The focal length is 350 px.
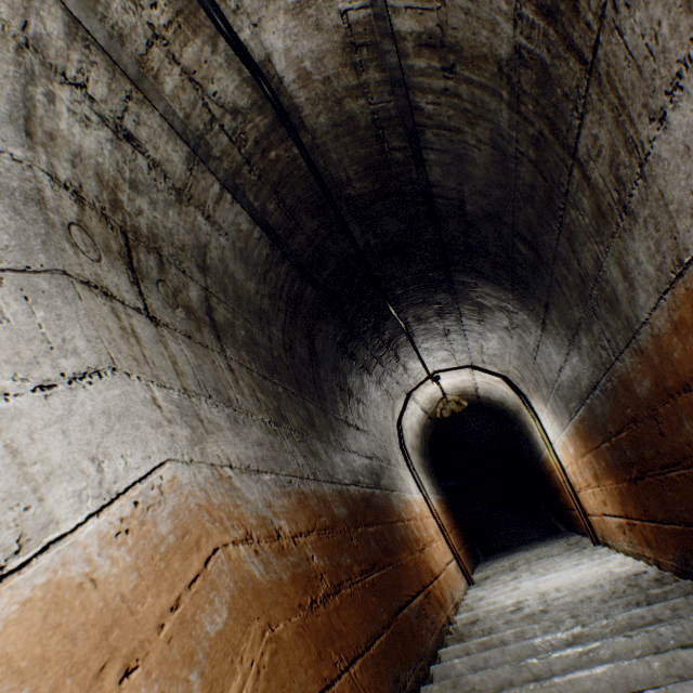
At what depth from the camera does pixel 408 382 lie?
4.25 meters

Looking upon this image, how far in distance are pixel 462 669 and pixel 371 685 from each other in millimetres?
939

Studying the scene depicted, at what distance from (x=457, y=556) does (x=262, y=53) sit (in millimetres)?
5414

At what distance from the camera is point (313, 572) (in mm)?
1565

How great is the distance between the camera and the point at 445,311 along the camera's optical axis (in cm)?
312

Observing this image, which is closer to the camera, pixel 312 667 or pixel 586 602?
pixel 312 667

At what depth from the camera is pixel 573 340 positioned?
2.13m

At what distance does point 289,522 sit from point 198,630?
64cm

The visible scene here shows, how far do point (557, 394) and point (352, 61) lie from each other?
2.87 m

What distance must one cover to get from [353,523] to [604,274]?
1917mm

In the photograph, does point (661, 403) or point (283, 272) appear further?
point (283, 272)

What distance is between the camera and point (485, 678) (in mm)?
1878

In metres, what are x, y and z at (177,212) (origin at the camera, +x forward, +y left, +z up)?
(1.46, 0.71, 0.56)

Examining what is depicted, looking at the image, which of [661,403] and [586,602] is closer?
[661,403]

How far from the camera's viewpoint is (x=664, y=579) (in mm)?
2393

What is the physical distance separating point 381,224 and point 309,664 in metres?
2.14

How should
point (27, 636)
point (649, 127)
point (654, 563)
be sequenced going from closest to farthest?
point (27, 636) < point (649, 127) < point (654, 563)

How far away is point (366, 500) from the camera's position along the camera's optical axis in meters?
2.58

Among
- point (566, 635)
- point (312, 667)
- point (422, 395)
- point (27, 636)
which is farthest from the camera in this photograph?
point (422, 395)

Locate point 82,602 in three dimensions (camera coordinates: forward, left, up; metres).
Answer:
(0.75, 0.57, -0.55)

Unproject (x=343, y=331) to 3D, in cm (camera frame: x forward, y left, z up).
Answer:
(277, 2, 12)

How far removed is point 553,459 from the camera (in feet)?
14.0

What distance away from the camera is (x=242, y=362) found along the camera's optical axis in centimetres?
179
